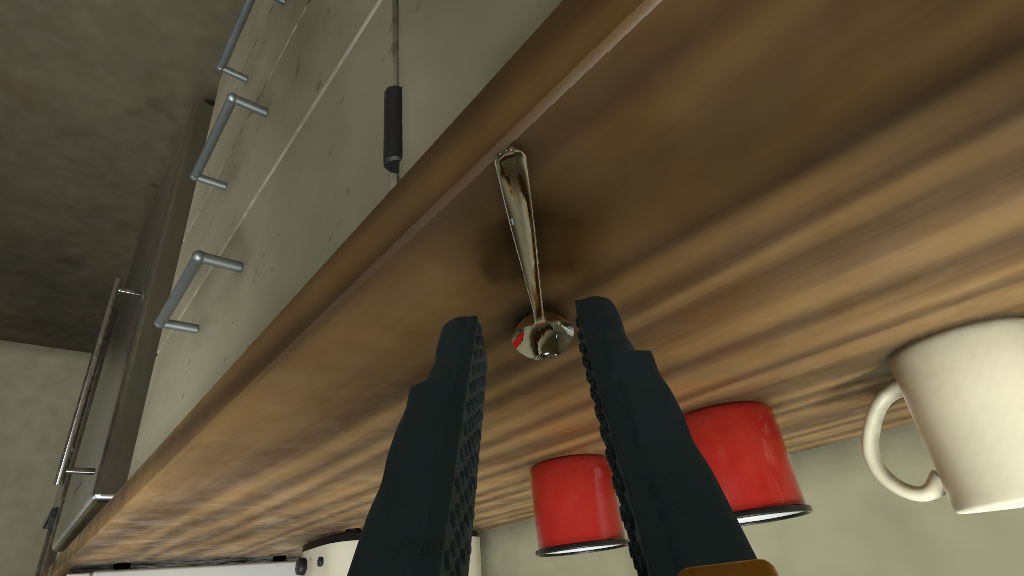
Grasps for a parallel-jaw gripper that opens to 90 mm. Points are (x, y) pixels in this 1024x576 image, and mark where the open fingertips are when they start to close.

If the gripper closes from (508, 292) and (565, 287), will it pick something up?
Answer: Yes

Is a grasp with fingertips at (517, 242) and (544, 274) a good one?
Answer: No

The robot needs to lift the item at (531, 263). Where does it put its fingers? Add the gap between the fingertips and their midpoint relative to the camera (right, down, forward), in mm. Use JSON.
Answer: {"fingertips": [[491, 271], [565, 261]], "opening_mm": 28, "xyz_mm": [6, -8, 206]}

